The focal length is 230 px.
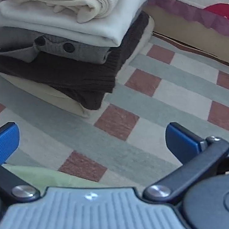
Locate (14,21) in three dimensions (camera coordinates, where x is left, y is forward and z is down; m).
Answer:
(0.173, 0.349, -0.158)

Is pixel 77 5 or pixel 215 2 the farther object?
pixel 215 2

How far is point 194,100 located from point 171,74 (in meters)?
0.098

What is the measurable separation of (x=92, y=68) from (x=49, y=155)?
176 mm

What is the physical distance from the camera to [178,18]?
620 mm

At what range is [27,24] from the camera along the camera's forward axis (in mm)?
345

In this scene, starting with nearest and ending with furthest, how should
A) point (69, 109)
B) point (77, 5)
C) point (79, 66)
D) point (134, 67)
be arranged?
point (77, 5)
point (79, 66)
point (69, 109)
point (134, 67)

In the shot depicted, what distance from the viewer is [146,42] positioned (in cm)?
62.2

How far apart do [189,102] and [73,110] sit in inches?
10.46

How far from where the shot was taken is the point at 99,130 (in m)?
0.454

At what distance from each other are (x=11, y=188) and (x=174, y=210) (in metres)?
0.049

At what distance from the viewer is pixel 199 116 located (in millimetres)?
499

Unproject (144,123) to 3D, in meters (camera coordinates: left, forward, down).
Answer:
(-0.062, 0.476, 0.018)

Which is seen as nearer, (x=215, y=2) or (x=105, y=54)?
(x=105, y=54)

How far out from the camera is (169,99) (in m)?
0.523

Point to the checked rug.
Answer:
(149,96)

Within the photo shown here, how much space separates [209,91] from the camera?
1.809 feet

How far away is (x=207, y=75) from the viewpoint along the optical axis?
58.9 cm
